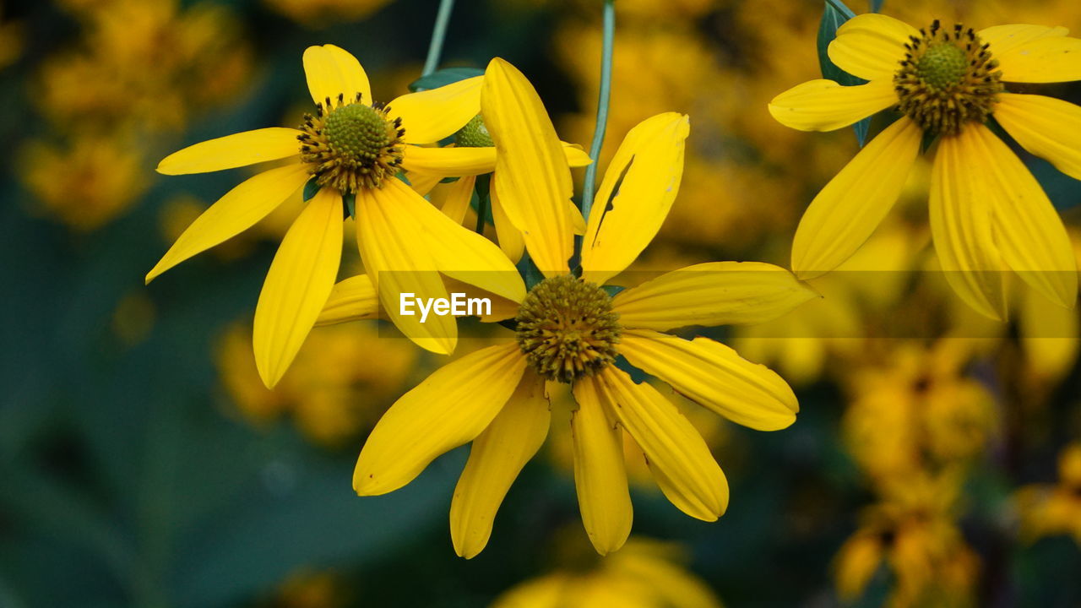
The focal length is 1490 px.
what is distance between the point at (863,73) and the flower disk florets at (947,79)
16 mm
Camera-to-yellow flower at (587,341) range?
239 mm
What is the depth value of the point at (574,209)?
241 mm
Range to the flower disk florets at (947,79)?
252 mm
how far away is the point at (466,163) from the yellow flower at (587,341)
35 mm
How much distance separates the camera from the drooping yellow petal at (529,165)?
234 mm
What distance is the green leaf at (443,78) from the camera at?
254 mm
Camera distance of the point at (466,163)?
240 mm
